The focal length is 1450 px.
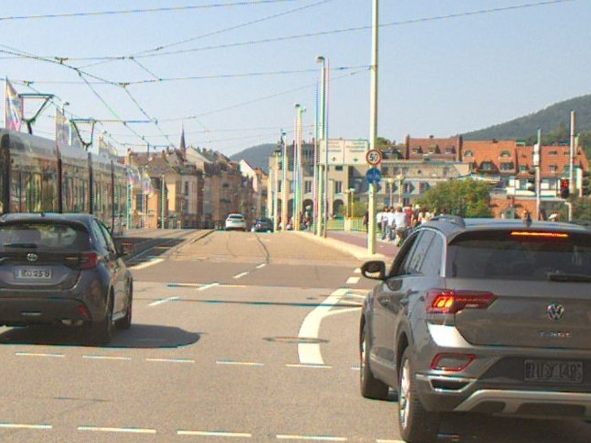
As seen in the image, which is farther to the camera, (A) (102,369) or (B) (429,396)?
(A) (102,369)

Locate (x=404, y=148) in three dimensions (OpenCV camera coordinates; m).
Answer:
(3.99, -2.62, 55.04)

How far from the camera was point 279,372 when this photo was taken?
14777 millimetres

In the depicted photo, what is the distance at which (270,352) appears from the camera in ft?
55.0

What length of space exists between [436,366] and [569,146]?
37.4m

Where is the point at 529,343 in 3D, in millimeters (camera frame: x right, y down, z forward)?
(1497, 750, 9641)

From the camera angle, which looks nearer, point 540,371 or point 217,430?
point 540,371

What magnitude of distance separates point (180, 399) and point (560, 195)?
35456 millimetres

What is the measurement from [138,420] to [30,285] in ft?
18.3

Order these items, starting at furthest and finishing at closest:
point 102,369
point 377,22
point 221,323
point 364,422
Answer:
1. point 377,22
2. point 221,323
3. point 102,369
4. point 364,422

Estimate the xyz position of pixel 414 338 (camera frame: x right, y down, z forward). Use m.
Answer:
(0.82, 0.77, 10.30)

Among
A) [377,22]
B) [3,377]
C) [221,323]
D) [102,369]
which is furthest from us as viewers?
[377,22]

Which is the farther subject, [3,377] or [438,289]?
[3,377]

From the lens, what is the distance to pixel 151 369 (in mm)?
14339

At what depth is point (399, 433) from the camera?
425 inches

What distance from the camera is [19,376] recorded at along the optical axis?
13.1 m

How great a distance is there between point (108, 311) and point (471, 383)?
294 inches

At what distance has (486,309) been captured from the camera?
379 inches

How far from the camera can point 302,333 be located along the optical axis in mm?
19433

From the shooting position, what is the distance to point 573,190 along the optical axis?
46113 mm

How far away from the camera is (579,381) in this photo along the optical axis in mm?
9611

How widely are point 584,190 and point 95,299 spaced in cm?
3203

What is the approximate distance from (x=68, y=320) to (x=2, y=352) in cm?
102
